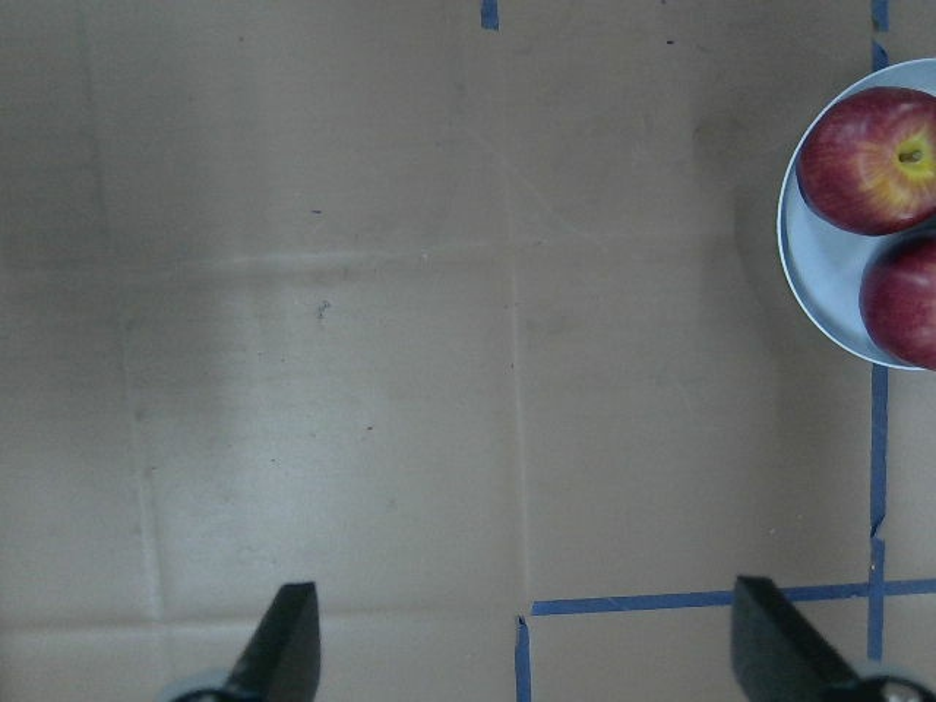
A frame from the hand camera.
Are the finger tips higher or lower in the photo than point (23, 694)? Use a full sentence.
The finger tips are higher in the photo.
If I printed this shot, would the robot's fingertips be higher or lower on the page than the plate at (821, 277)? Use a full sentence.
The robot's fingertips are lower in the shot.
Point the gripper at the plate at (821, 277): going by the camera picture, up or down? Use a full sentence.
In my own camera frame, to point at the plate at (821, 277) I have to go up.
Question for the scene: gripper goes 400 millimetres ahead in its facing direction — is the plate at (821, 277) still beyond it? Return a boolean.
False
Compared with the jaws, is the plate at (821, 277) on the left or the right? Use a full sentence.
From the hand's current position, the plate at (821, 277) is to the right.
